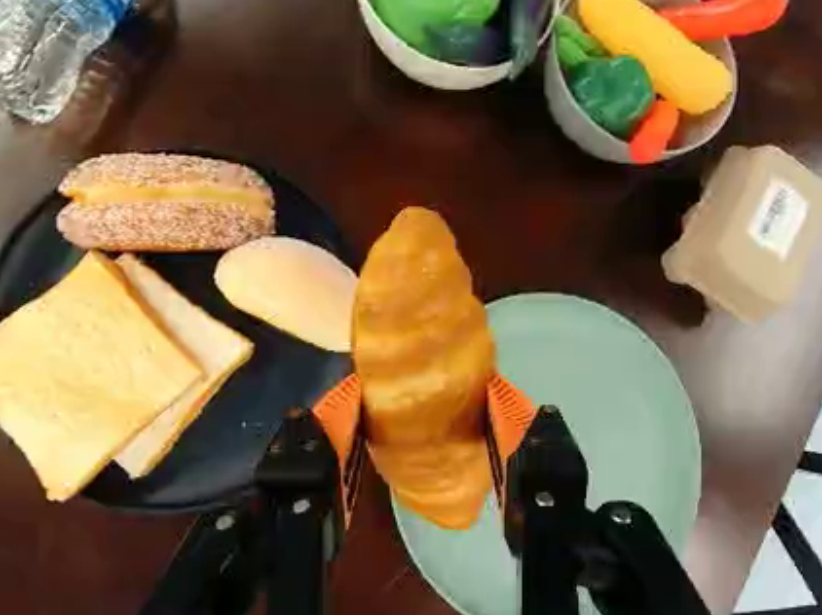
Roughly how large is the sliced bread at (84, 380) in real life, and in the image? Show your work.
Real size ≈ 10.8 cm
Endpoints: (23, 307), (131, 437)
Size in pixels = sqrt((131 - 23)^2 + (437 - 307)^2) = 169 px
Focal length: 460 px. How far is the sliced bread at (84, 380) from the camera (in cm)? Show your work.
Distance = focal length * real size / size in pixels = 460 * 10.8 / 169 = 29.4 cm
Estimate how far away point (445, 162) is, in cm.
40.5
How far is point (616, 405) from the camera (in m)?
0.389
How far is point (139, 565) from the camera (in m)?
0.315
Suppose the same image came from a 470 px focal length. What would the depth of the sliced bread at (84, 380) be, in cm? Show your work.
Distance = focal length * real size / size in pixels = 470 * 10.8 / 169 = 30.0 cm
